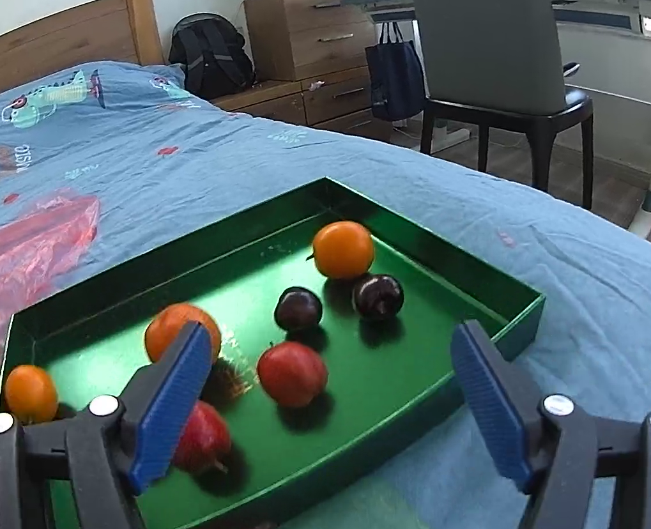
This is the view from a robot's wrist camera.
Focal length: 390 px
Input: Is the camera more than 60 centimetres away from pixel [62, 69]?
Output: yes
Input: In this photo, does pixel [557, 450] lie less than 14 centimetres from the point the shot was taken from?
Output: yes
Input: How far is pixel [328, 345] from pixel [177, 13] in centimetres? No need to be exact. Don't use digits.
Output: one hundred eighty-three centimetres
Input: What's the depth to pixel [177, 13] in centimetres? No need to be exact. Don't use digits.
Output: one hundred forty-four centimetres
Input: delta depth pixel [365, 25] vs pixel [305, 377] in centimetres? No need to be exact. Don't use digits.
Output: one hundred forty-one centimetres
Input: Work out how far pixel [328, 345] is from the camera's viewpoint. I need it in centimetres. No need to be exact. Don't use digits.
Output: twenty-three centimetres
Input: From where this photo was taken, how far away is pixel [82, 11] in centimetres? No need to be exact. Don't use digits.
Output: one hundred sixteen centimetres
